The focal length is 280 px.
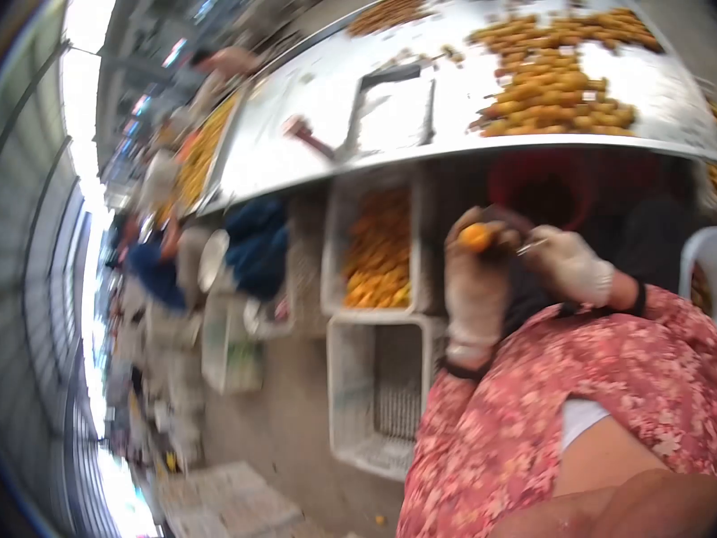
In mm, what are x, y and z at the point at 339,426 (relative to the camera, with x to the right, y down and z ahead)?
(-76, 547, 847)

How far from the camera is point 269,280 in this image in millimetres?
1023

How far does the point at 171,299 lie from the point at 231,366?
3.282ft

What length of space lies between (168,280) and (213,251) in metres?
0.695

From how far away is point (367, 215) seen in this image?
105.9 cm

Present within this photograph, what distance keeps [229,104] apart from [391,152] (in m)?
1.587

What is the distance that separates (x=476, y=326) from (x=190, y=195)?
1.854 m

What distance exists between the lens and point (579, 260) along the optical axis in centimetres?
23.1

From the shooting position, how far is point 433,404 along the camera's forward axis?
33.5cm

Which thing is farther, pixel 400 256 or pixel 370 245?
pixel 370 245

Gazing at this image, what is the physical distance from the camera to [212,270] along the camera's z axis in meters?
1.354

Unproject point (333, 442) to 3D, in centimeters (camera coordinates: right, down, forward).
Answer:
(-9.7, 59.4, 81.0)

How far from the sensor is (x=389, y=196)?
997 mm

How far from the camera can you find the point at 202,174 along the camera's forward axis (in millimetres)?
1503

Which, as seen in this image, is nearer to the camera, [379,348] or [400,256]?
[400,256]

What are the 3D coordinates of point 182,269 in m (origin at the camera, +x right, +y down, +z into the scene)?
(-1.175, 0.005, 1.558)

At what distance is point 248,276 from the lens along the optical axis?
104.3 centimetres

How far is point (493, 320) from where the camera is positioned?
12.02 inches

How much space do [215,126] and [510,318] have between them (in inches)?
80.98

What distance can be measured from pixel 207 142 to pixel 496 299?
199.7cm
